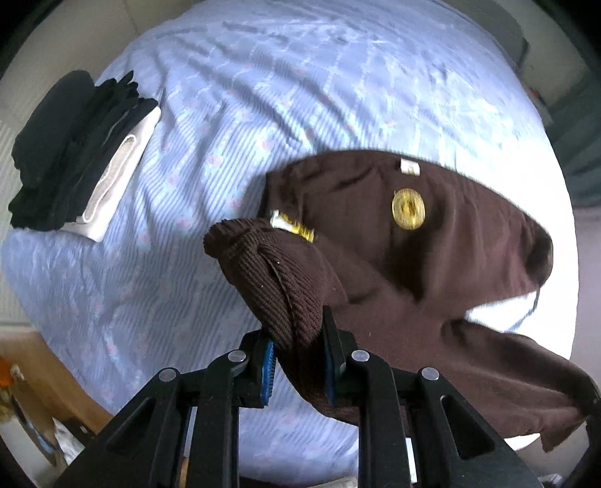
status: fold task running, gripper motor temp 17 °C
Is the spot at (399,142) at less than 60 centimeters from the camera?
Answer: Yes
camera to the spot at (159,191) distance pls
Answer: The camera is 26 centimeters from the spot at (159,191).
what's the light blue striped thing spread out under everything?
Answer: It's a bed sheet or cover on a bed.
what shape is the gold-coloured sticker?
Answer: The gold-coloured sticker is round.
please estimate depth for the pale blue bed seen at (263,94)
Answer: The depth is 28 centimeters.
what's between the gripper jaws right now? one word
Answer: Clothing
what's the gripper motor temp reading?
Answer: The gripper motor temp is 17 °C.
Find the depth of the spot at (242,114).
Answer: The camera is 28 centimeters from the spot at (242,114).
